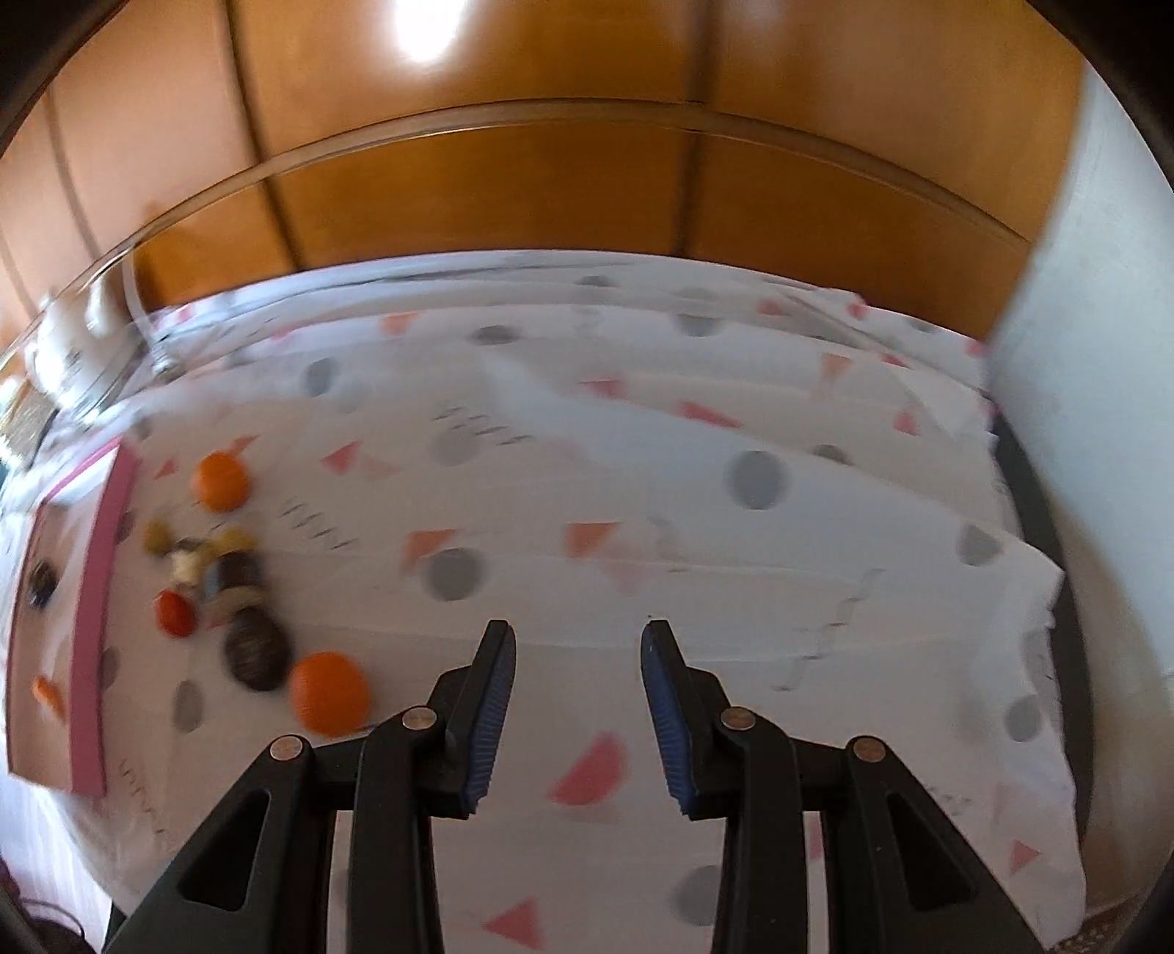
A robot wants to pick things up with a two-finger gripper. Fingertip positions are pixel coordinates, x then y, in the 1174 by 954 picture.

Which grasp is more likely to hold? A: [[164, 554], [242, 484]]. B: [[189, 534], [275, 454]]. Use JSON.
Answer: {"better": "B", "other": "finger_hits_object"}

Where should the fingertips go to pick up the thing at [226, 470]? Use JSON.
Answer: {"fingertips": [[193, 506], [269, 475]]}

